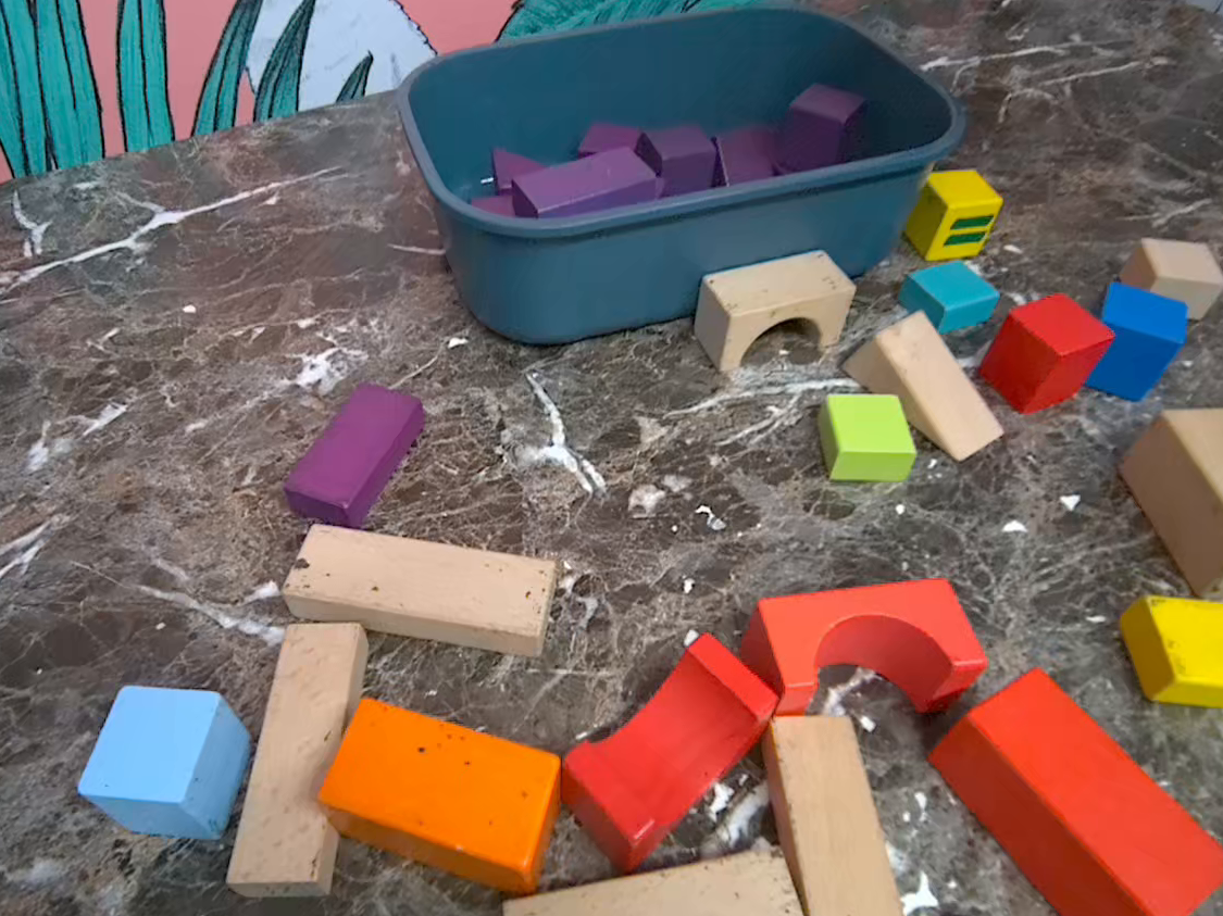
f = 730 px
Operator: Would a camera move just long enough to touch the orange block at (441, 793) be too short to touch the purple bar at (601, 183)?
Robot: yes
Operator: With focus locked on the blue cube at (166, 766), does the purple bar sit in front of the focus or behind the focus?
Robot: behind the focus
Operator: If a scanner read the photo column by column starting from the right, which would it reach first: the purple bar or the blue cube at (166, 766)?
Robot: the purple bar
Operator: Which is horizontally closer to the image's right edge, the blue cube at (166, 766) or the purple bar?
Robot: the purple bar
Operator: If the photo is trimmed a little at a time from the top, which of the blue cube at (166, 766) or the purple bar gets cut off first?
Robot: the purple bar
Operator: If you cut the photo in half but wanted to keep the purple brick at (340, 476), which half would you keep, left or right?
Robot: left
